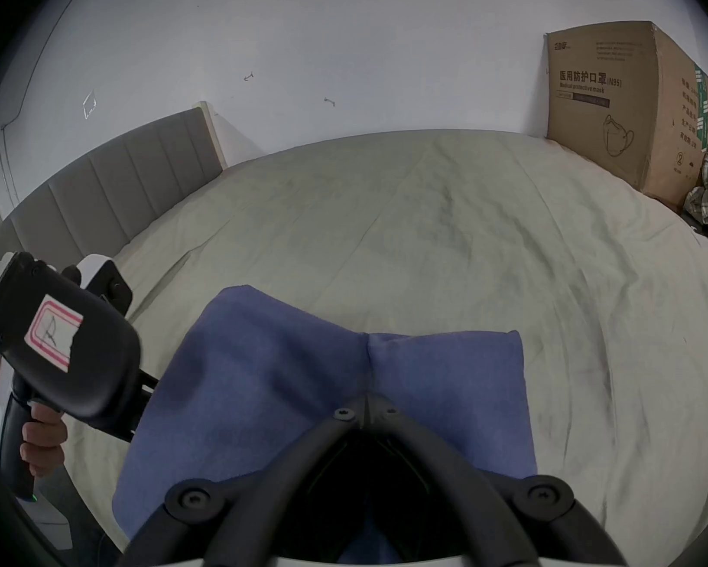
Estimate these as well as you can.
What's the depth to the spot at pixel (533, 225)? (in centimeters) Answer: 22.4 cm.
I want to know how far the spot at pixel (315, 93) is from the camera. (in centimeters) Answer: 81.4 cm.
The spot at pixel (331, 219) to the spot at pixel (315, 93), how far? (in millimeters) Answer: 876 mm.
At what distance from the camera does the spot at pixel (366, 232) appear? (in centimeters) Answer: 26.4 cm.
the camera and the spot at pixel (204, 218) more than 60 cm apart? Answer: No.
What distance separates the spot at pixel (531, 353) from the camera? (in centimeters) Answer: 12.4 cm.
